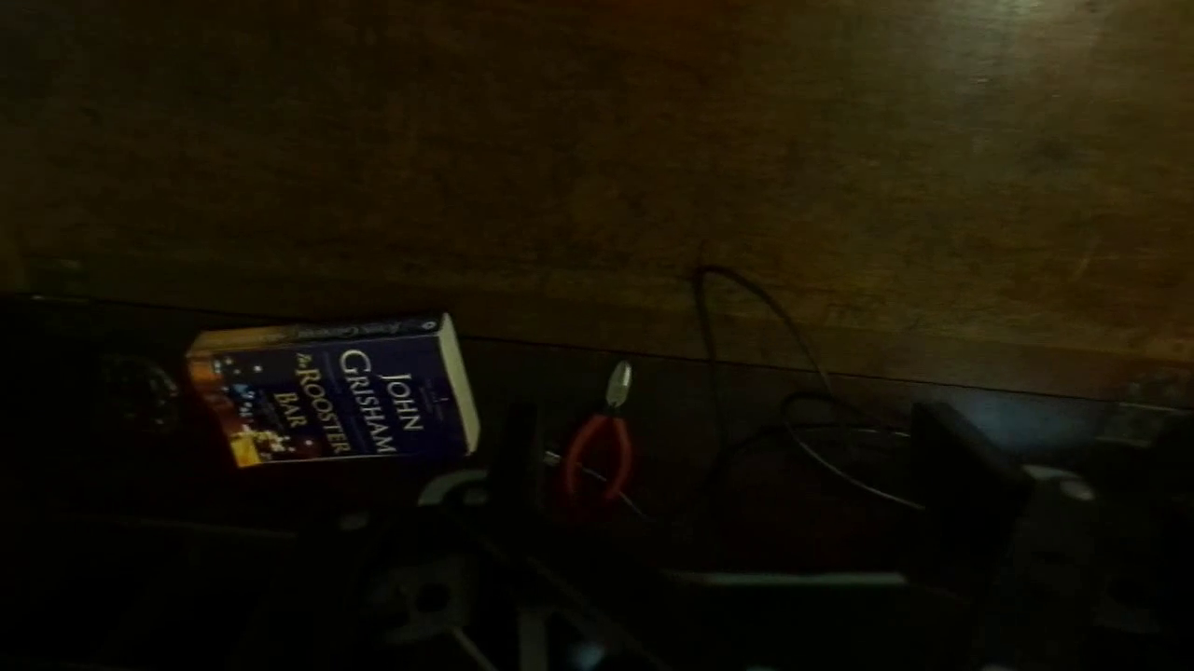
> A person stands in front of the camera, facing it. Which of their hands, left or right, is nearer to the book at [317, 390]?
right
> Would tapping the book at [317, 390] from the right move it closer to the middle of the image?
no
